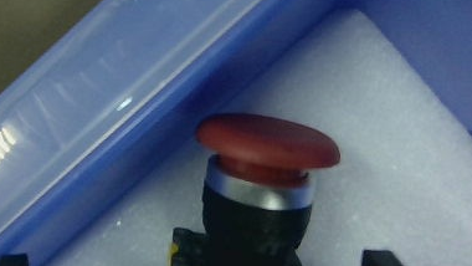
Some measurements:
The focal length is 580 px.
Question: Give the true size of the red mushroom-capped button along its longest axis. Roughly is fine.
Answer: Around 4 cm.

